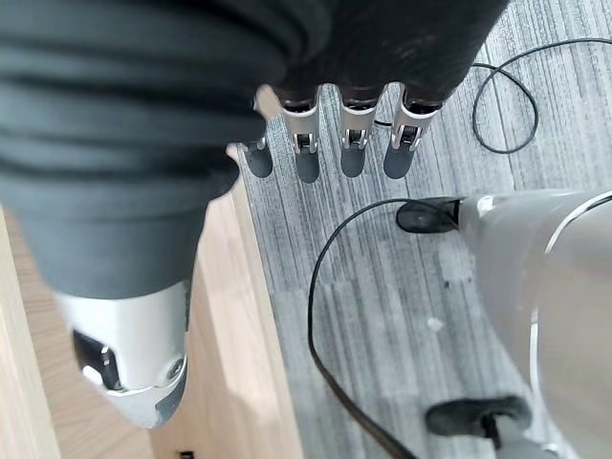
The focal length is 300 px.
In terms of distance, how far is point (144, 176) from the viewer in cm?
4.5

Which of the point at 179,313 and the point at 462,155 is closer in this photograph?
the point at 179,313

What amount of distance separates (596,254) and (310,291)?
0.535 m

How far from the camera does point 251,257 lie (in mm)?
644

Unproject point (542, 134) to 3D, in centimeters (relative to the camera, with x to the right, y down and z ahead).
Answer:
(43.2, -18.9, 51.3)

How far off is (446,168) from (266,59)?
23.58 inches

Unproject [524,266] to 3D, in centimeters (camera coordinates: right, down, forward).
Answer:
(15.2, 1.4, 19.6)

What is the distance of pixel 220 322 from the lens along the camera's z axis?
649 millimetres

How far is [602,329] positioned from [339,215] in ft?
1.667

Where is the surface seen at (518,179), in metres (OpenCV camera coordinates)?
(0.400, -0.115, 0.528)

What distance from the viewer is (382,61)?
81 mm

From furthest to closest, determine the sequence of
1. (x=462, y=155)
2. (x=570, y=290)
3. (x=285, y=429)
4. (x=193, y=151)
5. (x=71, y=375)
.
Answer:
(x=285, y=429) → (x=462, y=155) → (x=71, y=375) → (x=570, y=290) → (x=193, y=151)

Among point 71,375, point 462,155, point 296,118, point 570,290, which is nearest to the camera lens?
point 296,118

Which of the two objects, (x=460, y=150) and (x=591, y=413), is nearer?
(x=591, y=413)

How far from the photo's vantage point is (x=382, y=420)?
625 millimetres

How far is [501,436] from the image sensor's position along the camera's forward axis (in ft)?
1.653

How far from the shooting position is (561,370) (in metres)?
0.152

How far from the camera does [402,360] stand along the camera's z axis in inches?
23.85

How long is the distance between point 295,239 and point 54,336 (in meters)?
0.457

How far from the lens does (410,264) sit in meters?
0.591

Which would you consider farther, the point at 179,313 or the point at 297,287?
the point at 297,287

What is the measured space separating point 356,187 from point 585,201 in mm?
456

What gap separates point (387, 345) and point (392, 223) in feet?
0.814
